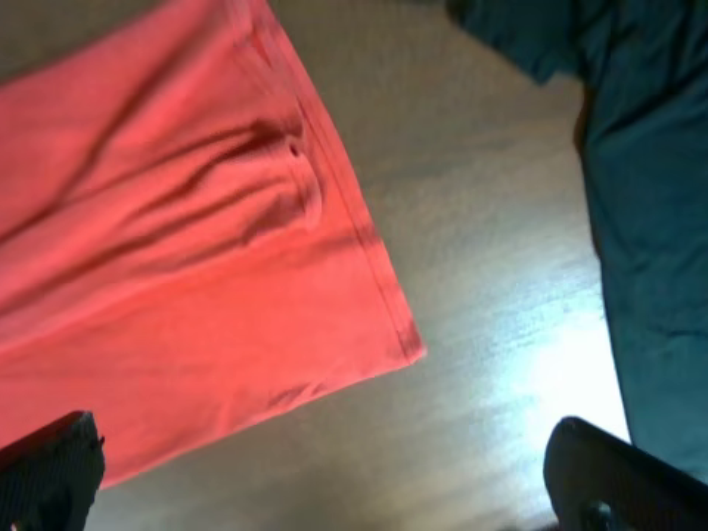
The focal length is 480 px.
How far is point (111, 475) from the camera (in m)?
0.376
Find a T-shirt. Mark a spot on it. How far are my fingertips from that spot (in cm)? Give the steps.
Where the fingertips would meet: at (322, 439), depth ≈ 9.5 cm
T-shirt: at (123, 263), depth ≈ 35.0 cm
Forward = object depth − fingertip depth = 35.0 − 9.5 = 25.5 cm
Right of the fingertips ≈ -14.7 cm
Down from the fingertips ≈ -3.5 cm
Distance = √(forward² + right² + down²) = √(25.5² + (-14.7)² + (-3.5)²) = 29.6 cm
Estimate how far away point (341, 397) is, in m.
0.374
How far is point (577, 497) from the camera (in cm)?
8.5
